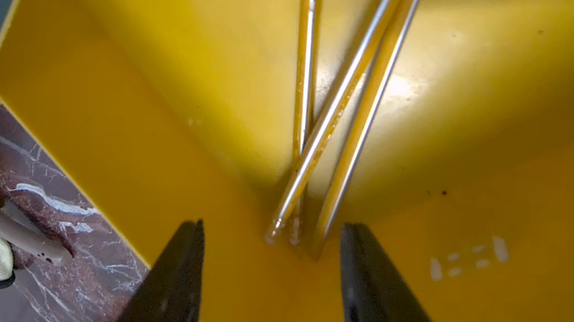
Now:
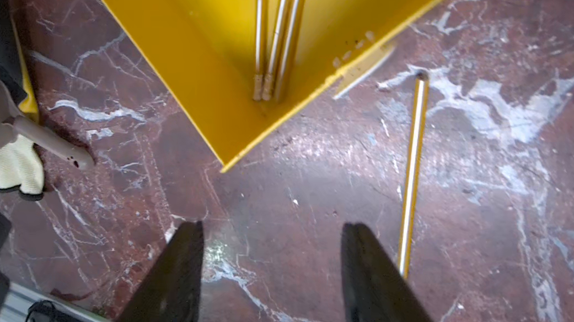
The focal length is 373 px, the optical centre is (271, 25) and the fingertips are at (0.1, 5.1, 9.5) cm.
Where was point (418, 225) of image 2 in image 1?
out of view
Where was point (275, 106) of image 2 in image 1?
[312, 264]
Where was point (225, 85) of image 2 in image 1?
[242, 215]
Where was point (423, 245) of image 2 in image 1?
out of view
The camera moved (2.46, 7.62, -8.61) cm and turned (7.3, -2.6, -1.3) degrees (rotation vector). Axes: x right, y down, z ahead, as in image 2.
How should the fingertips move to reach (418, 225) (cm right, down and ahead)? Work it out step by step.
Match in image 1: out of view, so can't triangulate
Estimated depth ≈ 23.6 cm
Right of the camera ≈ 9.4 cm
Down from the camera ≈ 11.9 cm
Offset = (right, down, depth) - fingertips = (9.4, 11.9, 23.6) - (0.1, 5.1, 9.5) = (9.3, 6.8, 14.1) cm
Between the fingers? no
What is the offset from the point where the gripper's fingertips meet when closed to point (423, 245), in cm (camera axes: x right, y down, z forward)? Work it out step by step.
Match in image 1: out of view, so can't triangulate
Estimated depth ≈ 23.7 cm
Right of the camera ≈ 9.7 cm
Down from the camera ≈ 13.1 cm
Offset = (right, down, depth) - fingertips = (9.7, 13.1, 23.7) - (0.1, 5.1, 9.5) = (9.6, 8.0, 14.2) cm
Between the fingers? no
